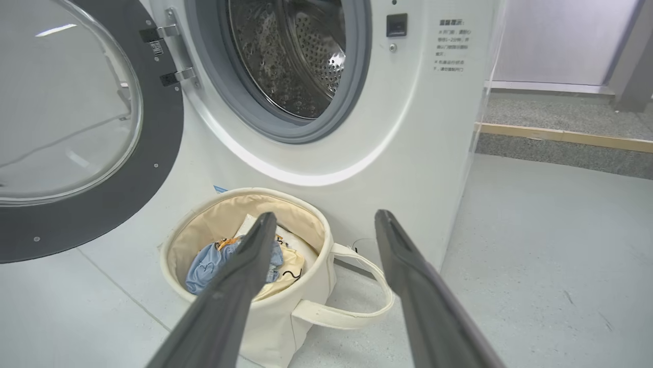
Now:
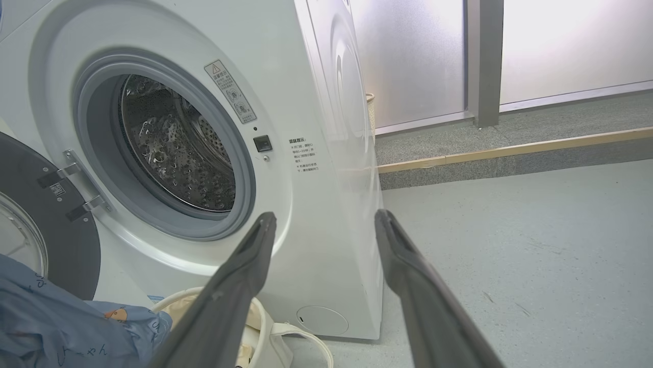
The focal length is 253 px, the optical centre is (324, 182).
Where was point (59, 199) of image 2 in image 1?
[156, 59]
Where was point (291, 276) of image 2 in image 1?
[365, 202]
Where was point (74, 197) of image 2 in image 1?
[168, 62]
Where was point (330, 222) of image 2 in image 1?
[443, 150]
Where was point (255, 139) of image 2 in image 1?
[389, 17]
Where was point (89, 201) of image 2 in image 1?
[180, 71]
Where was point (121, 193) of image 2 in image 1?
[212, 70]
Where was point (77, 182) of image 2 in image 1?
[173, 47]
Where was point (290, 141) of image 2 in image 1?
[440, 22]
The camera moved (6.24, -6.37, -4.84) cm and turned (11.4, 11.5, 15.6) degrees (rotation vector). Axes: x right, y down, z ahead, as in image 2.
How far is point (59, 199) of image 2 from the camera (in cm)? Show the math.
Match in image 1: (156, 59)
Lens distortion: too large to triangulate
Estimated depth ≈ 42.5 cm
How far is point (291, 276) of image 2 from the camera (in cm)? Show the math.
Match in image 1: (365, 202)
Lens distortion: small
Corrected for the turn = (365, 202) rotated by (-11.4, -11.5, -15.6) degrees = (326, 248)
Parallax in x = 326 - 291 = 35 px
Pixels from centre = 326 - 324 = 2 px
Depth = (focal length · move right - pixels from centre · move ahead) / parallax = (253 · 6.24 - 2 · (-4.84)) / 35 = (1578.72 - (-9.68)) / 35 = 1588.4 / 35 = 45.4 cm
